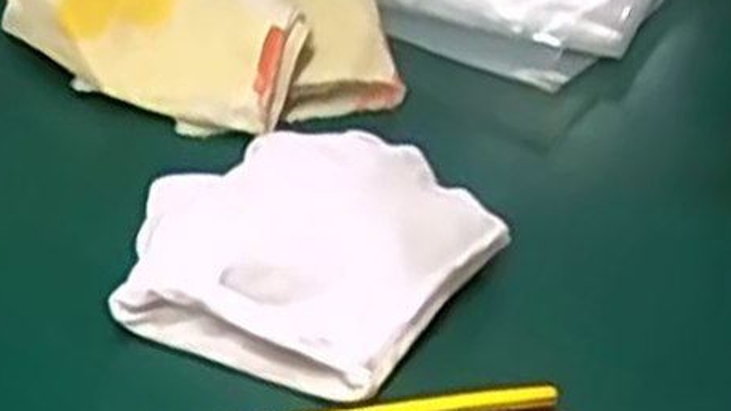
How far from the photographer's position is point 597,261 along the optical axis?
0.495m

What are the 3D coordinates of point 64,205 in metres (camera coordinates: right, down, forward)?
(-0.122, 0.000, 0.519)

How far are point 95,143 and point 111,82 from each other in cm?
2.8

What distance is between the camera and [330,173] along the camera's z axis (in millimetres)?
429

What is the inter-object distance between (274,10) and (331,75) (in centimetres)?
3.5

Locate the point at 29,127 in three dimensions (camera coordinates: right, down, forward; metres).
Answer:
(-0.138, -0.032, 0.525)

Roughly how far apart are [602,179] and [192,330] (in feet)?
0.571

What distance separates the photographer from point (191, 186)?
0.438m

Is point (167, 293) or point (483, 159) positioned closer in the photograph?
point (167, 293)

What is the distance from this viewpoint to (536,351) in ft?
1.710

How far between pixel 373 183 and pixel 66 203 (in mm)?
155

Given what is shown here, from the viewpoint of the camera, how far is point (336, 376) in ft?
1.224

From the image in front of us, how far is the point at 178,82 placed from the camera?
0.486 m

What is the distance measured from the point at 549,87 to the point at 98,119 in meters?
0.176

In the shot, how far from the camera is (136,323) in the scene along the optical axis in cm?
39.1

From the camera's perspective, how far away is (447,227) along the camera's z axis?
411 mm

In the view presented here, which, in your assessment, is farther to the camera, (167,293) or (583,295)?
(583,295)

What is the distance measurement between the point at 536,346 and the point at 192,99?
0.554 feet

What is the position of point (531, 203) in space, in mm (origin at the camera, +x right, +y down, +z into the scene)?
(63, -1, 487)

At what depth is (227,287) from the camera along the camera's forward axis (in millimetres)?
386

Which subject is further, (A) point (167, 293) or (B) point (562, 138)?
(B) point (562, 138)
